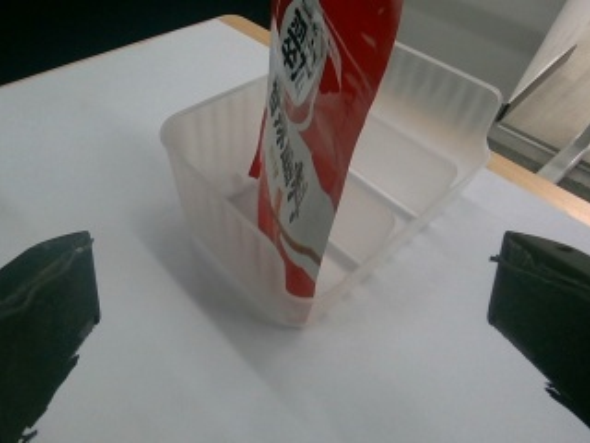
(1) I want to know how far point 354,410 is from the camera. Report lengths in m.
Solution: Maybe 0.241 meters.
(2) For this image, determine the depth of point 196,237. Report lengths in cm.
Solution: Depth: 30.0 centimeters.
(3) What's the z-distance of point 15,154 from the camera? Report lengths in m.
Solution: Its depth is about 0.339 meters.
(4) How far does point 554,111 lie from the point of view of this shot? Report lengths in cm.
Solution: Roughly 172.3 centimeters.
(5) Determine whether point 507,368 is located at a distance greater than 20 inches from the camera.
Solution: no
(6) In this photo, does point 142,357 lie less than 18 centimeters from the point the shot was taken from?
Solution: no
